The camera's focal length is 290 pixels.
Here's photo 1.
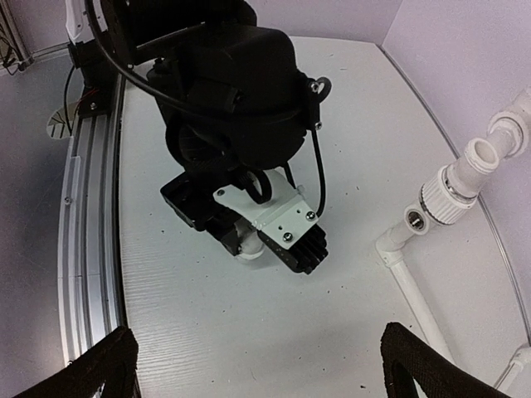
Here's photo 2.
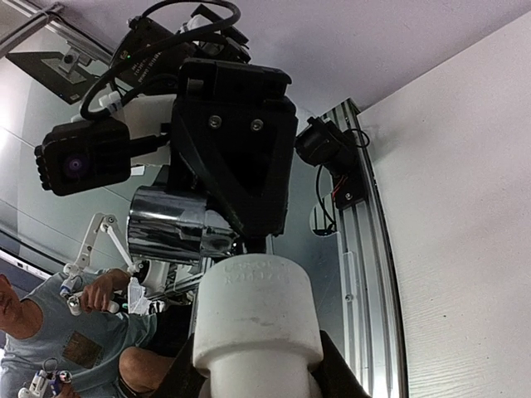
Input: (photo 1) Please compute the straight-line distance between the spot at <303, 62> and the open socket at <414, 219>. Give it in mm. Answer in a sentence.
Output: I'd say 494 millimetres.
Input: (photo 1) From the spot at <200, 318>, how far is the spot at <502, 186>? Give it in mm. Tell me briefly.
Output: roughly 654 millimetres
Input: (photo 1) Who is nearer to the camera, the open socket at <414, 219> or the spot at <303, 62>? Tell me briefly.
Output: Should be the open socket at <414, 219>.
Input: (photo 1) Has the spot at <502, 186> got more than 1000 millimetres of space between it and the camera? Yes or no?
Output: no
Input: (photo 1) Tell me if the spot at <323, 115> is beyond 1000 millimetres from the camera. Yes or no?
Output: no
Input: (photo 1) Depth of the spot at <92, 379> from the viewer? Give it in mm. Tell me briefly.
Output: 62 millimetres, roughly.
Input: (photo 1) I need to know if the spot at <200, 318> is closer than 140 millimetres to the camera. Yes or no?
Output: no
